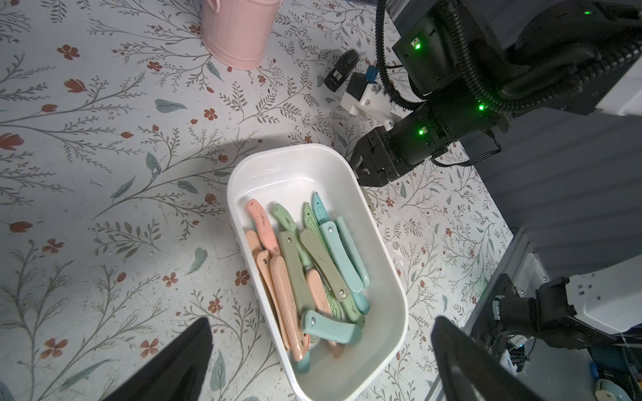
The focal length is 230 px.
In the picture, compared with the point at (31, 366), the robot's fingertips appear higher.
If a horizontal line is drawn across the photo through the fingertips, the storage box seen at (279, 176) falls above it.
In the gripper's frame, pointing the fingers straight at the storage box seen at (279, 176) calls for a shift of 5.5 cm to the left and 2.1 cm down.
